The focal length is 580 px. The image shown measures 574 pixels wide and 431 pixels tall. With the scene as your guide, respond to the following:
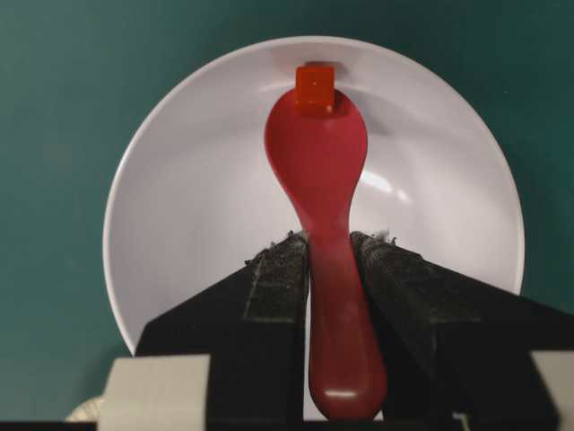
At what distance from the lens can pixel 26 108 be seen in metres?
0.283

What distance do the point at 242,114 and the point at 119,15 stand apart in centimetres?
9.3

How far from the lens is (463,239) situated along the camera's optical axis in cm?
23.3

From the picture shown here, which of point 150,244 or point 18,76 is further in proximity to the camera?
point 18,76

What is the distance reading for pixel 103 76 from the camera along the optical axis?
0.281 meters

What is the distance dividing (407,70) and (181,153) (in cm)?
9.2

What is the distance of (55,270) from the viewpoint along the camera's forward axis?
28.4 centimetres

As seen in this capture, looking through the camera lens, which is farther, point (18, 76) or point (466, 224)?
point (18, 76)

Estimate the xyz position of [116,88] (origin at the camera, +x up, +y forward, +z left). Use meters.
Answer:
(0.065, 0.281, 0.081)

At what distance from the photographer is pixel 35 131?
283 mm

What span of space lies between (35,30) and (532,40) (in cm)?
23.6

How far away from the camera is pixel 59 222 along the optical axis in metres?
0.283

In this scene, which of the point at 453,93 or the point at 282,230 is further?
the point at 282,230

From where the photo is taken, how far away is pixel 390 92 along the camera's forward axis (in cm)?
22.5

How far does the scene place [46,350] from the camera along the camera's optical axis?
28.4 centimetres

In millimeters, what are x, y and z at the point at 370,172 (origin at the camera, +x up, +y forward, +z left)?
(23, 258, -39)

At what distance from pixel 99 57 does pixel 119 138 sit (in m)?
0.040
